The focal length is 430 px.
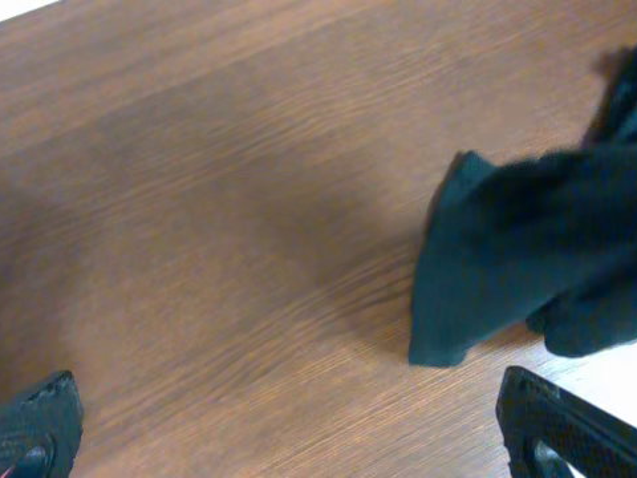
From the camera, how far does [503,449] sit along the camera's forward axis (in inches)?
13.15

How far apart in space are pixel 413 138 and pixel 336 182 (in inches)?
3.35

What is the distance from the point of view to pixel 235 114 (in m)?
0.397

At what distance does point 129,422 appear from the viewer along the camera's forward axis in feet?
1.043

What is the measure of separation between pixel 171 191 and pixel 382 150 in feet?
0.632

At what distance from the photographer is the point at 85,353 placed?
0.329 m

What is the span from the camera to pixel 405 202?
385 millimetres

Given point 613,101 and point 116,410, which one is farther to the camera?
point 613,101

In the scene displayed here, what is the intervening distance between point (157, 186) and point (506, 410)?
1.122 ft

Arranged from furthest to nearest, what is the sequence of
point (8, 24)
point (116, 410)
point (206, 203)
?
point (8, 24), point (206, 203), point (116, 410)

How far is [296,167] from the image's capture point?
1.267 ft

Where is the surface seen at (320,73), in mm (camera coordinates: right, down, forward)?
(1, -159, 416)

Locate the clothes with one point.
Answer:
(558, 259)

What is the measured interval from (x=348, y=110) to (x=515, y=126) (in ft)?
0.518

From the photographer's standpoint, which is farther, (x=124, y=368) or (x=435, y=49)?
(x=435, y=49)

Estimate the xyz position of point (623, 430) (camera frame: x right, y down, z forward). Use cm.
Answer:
(4.7, 2.9, 6.8)

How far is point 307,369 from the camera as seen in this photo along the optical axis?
33.9 cm

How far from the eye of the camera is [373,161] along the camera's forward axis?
0.394m
